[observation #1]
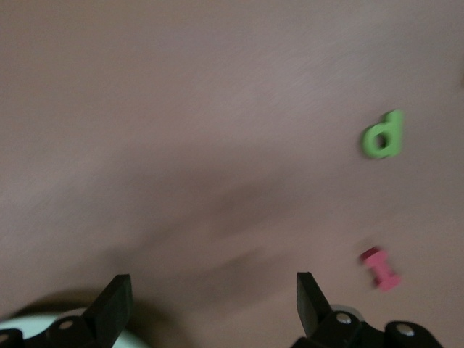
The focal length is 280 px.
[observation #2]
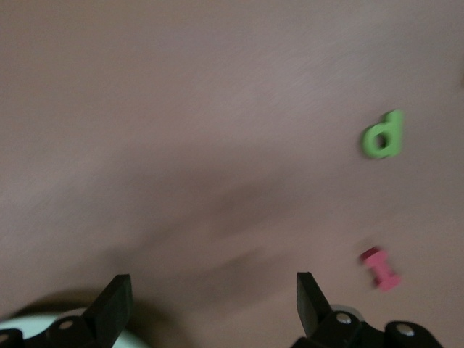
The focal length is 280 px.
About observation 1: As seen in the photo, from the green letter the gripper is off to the left.
